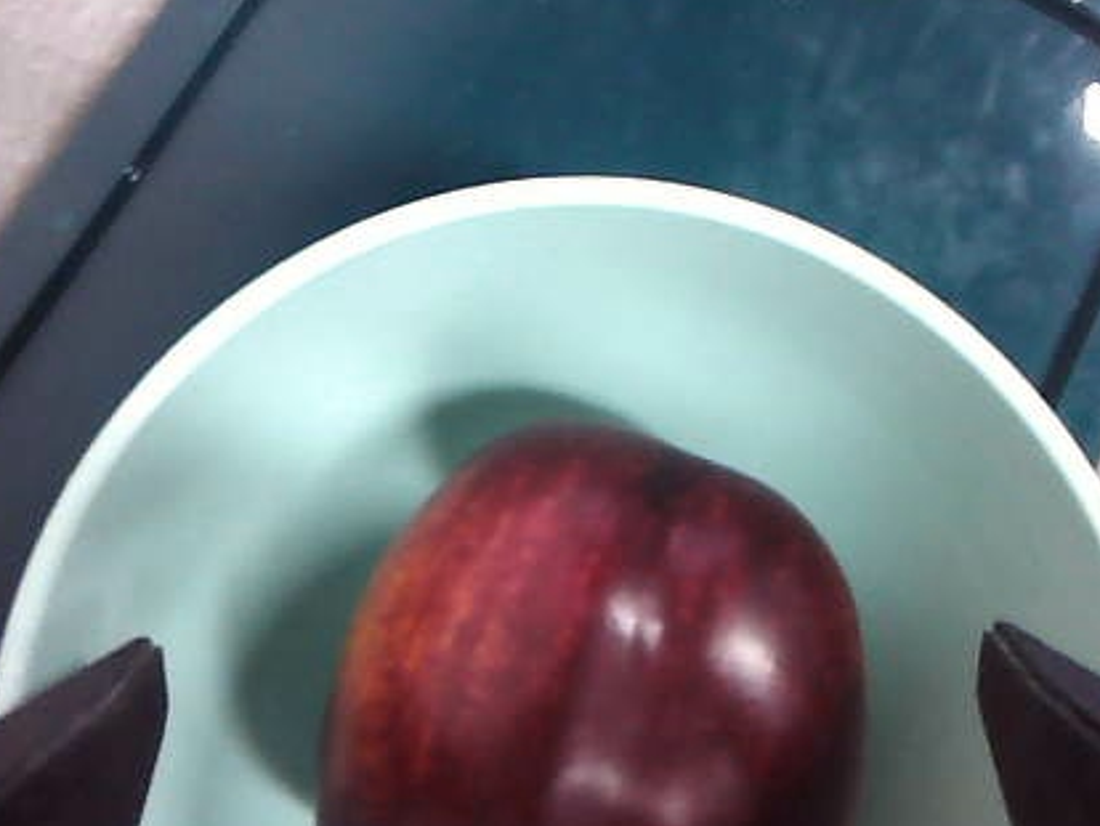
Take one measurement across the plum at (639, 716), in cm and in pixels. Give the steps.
Physical size: about 6.2 cm
Opposite edges: (346, 644), (857, 770)
Apparent size = sqrt((857 - 346)^2 + (770 - 644)^2) = 526 px
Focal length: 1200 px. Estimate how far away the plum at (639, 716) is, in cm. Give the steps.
Distance from the camera = focal length * physical size / apparent size = 1200 * 6.2 / 526 = 14.1 cm
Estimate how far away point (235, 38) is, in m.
0.196
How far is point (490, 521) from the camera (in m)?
0.143
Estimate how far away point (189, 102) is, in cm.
19.3
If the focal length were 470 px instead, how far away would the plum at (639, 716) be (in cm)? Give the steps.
Distance from the camera = focal length * physical size / apparent size = 470 * 6.2 / 526 = 5.5 cm
